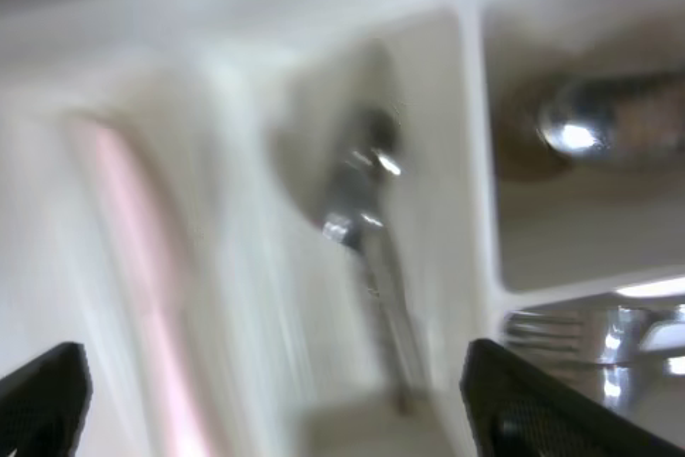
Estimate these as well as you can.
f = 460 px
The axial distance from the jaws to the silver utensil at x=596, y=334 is 85 millimetres.
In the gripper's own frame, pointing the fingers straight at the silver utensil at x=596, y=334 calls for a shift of 142 millimetres to the right and 69 millimetres down.
